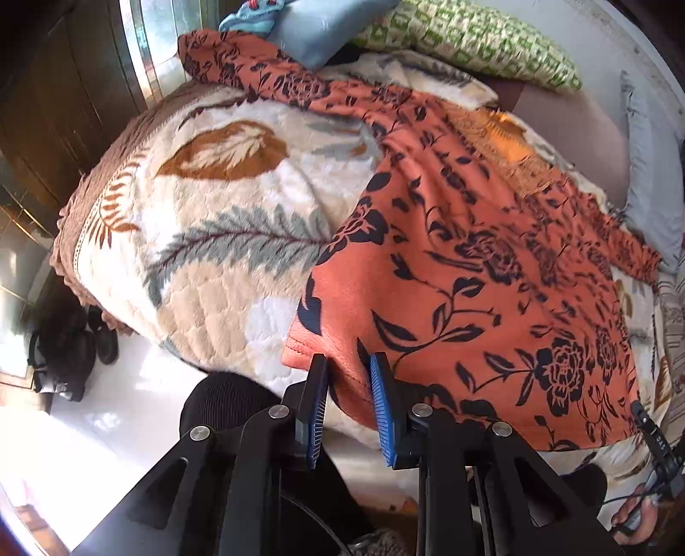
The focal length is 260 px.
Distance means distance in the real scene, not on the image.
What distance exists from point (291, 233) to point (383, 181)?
97 millimetres

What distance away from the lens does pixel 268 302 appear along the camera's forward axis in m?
0.208

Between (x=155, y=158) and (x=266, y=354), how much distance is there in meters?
0.270

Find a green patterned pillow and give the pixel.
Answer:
(470, 39)

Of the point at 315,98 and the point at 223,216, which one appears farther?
the point at 315,98

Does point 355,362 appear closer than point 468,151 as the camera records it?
Yes

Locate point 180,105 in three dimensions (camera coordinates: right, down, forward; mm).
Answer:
(-249, -282, 280)

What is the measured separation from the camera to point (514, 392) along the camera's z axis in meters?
0.162

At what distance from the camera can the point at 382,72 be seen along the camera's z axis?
393 mm

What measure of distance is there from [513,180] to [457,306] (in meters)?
0.295

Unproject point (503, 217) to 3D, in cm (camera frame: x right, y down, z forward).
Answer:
(19.8, -9.1, 28.4)

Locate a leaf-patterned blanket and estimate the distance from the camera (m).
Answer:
[214, 239], 0.218 m

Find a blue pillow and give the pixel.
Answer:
[316, 30]

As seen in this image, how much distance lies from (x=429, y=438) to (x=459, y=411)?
0.106 m

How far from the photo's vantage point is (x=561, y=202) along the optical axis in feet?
1.117

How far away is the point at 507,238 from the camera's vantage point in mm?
259

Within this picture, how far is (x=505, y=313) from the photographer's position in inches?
7.89

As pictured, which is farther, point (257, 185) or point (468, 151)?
point (468, 151)

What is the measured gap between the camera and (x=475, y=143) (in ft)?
1.123

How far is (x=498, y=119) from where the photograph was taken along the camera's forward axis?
1.179 ft
